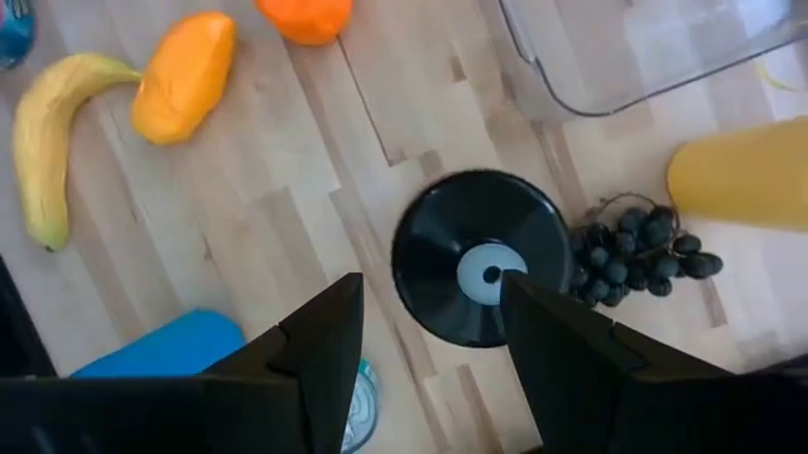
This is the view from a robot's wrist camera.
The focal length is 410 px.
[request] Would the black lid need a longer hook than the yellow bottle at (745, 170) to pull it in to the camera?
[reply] no
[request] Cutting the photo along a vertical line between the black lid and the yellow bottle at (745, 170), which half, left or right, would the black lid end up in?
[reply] left
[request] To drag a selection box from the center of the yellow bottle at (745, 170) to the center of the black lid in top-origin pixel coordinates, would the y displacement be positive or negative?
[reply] positive
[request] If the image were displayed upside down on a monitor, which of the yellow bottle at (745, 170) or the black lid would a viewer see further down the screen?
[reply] the yellow bottle
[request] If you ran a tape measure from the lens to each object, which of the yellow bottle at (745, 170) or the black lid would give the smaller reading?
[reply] the black lid
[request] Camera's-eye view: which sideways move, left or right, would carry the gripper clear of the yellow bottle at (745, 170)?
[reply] left
